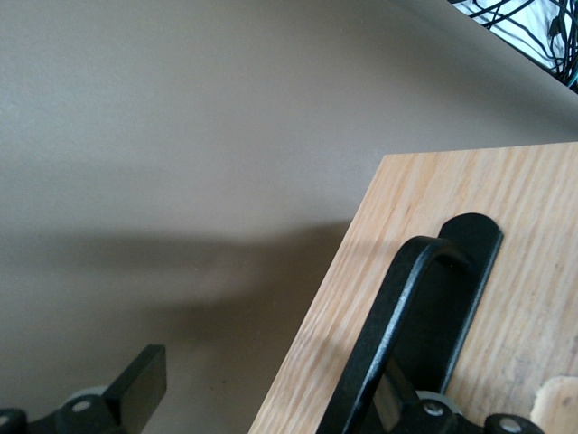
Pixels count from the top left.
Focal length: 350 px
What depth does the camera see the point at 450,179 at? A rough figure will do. 20 centimetres.
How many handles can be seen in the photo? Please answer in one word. One
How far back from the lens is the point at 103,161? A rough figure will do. 29 centimetres.
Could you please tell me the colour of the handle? Black
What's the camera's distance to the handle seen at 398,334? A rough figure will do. 13 centimetres.
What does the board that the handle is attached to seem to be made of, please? It seems to be made of light-coloured wood with a visible grain.
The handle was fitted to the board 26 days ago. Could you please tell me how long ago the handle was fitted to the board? 26 days ago
